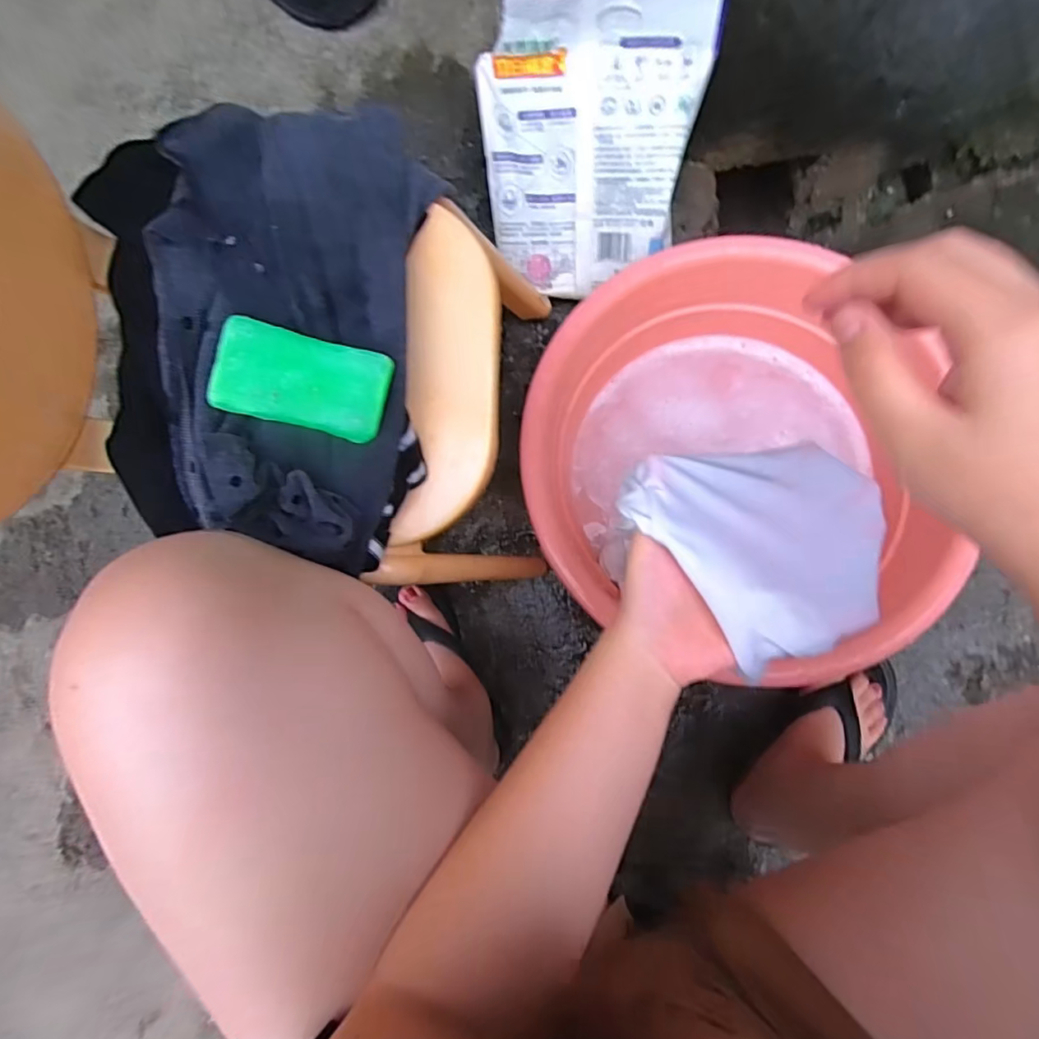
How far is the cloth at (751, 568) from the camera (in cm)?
32.9
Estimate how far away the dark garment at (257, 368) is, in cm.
39.0
